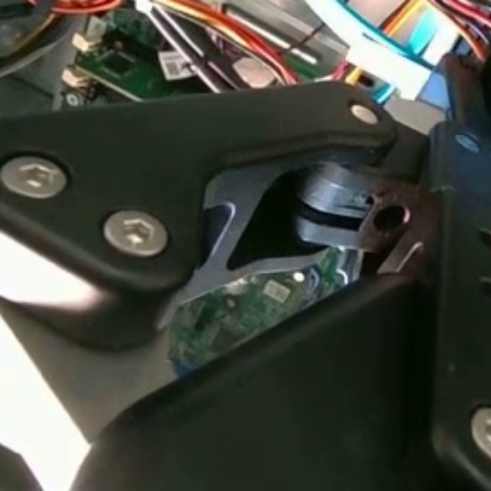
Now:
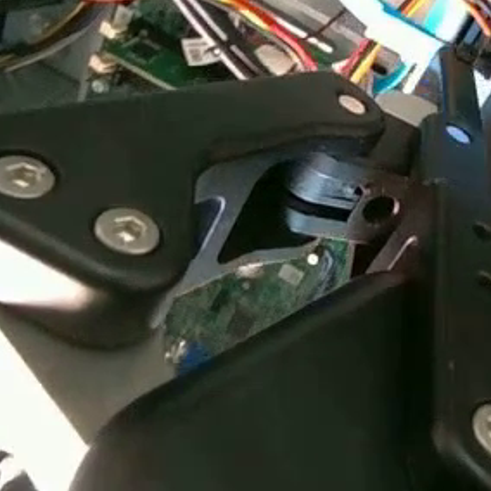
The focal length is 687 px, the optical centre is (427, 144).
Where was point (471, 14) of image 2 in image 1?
[460, 34]
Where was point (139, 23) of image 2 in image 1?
[113, 34]
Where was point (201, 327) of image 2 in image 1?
[185, 345]
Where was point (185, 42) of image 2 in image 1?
[162, 55]
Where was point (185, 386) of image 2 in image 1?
on the gripper
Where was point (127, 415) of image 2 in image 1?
on the gripper
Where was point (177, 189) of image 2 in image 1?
on the gripper
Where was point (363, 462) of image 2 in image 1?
on the gripper
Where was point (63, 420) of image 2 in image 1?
on the gripper
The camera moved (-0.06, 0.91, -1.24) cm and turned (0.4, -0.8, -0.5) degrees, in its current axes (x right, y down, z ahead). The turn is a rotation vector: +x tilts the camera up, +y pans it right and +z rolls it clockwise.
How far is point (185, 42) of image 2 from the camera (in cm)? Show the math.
Same point in image 1: (162, 55)
Lens distortion: small
Without the rotation = (162, 55) rotated by (-0.4, 0.8, 0.5) degrees = (174, 58)
Parallax in y = 58 - 42 = 16 px
Pixels from centre = 58 - 144 = -86 px
Depth = (focal length * move down - pixels from centre * move ahead) / parallax = (687 * 0.91 - (-86) * (-1.24)) / 16 = (625.17 - 106.64) / 16 = 518.53 / 16 = 32.4 cm
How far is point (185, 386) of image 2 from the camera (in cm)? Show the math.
Same point in image 1: it moves with the camera, so can't triangulate
Depth ≈ 6.4 cm
